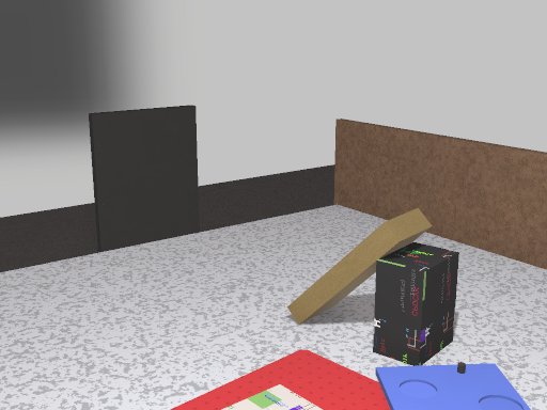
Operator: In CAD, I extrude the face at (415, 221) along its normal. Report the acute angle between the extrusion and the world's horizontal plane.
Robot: 45 deg
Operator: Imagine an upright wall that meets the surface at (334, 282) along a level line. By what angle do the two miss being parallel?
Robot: 0 deg
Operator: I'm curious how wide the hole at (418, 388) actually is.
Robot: 5 centimetres
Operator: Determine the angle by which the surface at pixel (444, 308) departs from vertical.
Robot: 0 deg
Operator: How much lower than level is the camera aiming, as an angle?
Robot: 15 deg
